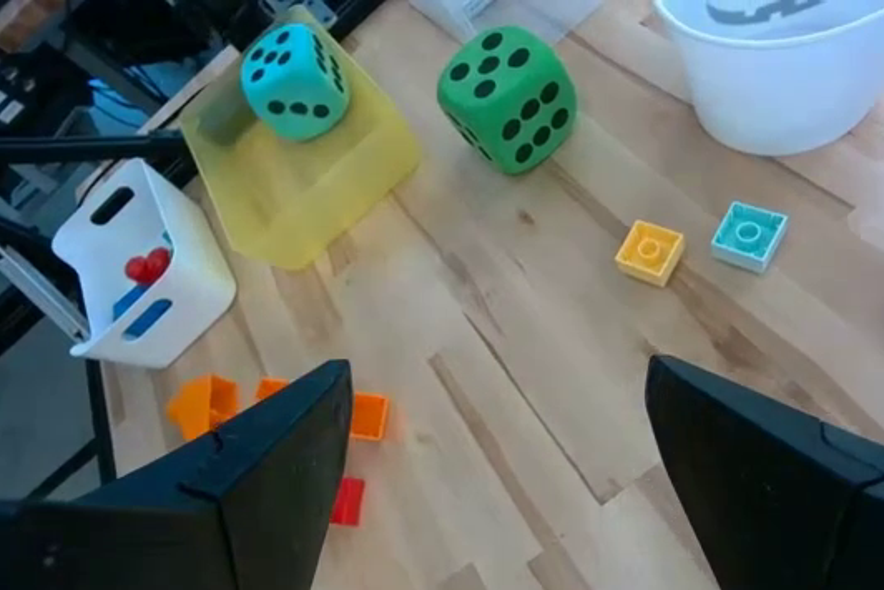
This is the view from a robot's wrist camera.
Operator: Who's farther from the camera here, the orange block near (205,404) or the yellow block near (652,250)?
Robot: I think the orange block.
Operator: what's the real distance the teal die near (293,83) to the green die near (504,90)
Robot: 24.4 centimeters or so.
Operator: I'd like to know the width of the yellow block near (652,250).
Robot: About 3.5 centimeters.
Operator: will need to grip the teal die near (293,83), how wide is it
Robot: It measures about 10.7 centimeters.
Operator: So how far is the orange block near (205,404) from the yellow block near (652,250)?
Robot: About 37.1 centimeters apart.
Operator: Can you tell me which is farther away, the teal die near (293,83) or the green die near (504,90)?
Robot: The teal die, by depth.
